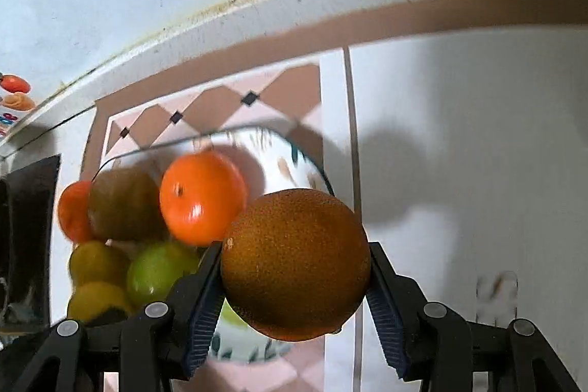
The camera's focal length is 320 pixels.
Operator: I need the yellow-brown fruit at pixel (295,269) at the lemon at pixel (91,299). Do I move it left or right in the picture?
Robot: left
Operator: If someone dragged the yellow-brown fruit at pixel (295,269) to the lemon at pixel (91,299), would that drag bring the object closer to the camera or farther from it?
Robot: farther
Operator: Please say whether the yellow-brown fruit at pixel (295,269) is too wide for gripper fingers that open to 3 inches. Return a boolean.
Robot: false
